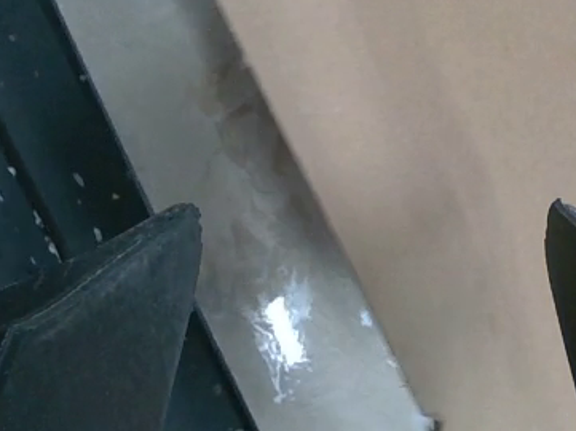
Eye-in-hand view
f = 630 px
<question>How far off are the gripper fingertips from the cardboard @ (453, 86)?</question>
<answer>5.0 cm.</answer>
